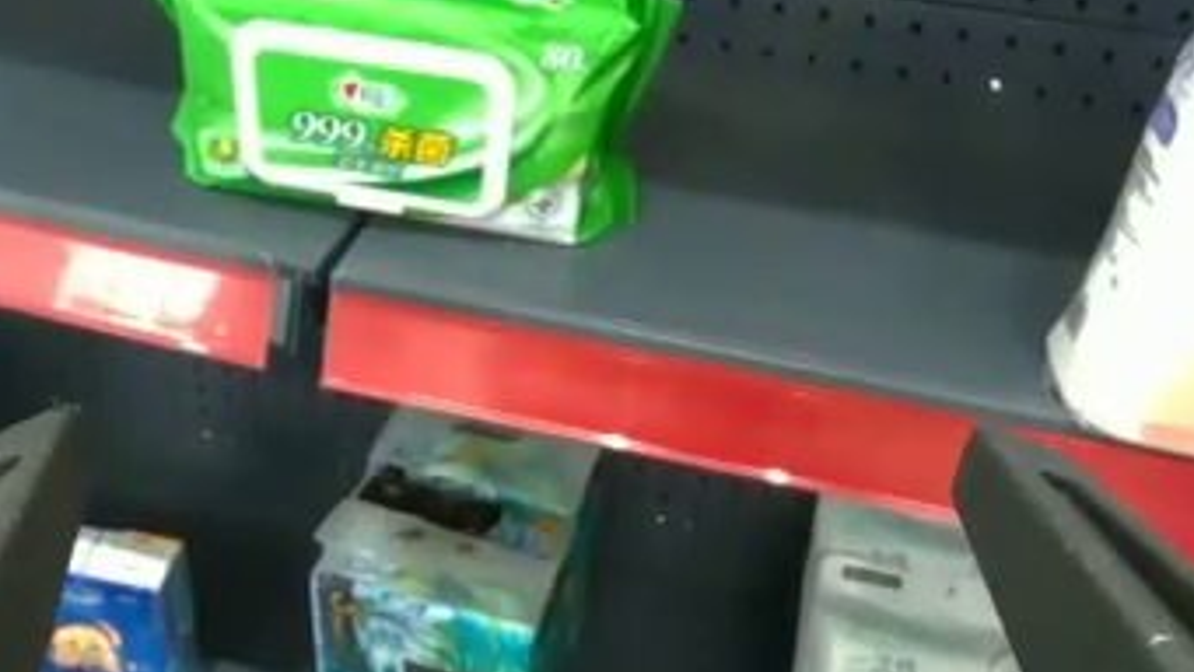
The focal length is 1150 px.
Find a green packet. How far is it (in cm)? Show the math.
Location: (418, 71)
Edges: (184, 45), (631, 108)
Size in pixels = √((631 − 184)² + (108 − 45)²) = 451 px
Actual size ≈ 18.0 cm
Distance from the camera = focal length × actual size ÷ size in pixels = 1150 × 18.0 ÷ 451 = 45.9 cm
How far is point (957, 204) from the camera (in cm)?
53.6
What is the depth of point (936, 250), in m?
0.504
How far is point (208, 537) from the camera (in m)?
0.886
